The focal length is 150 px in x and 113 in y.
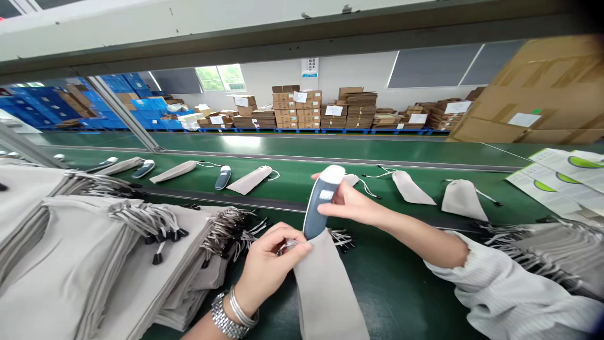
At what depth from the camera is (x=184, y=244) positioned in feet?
0.698

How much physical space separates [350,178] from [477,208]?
1.053 ft

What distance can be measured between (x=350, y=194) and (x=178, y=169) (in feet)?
2.298

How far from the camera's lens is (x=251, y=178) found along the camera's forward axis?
523mm

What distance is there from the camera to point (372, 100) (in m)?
2.773

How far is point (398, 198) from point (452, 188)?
0.579ft

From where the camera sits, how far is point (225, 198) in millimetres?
485

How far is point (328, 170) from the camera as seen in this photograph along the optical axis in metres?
0.233

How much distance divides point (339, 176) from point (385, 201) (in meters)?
0.302

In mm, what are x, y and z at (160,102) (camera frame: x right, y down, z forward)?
(-3738, -2474, 4010)

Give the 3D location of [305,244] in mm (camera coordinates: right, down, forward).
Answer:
(10, 139, 212)

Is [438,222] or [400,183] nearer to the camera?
[438,222]

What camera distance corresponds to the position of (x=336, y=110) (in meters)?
3.132

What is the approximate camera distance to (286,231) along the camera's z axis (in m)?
0.216

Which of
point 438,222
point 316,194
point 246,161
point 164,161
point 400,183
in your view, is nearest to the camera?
point 316,194

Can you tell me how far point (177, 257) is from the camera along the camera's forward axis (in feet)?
0.659

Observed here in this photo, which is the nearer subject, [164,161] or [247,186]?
[247,186]

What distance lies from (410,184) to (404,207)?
0.113 metres

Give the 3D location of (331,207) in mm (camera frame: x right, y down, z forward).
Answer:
(49, 71, 219)

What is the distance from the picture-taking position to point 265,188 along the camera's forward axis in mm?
534

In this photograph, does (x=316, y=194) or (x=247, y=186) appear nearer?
(x=316, y=194)

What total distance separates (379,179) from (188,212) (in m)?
0.562

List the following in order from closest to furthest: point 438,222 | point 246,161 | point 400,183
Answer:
point 438,222
point 400,183
point 246,161
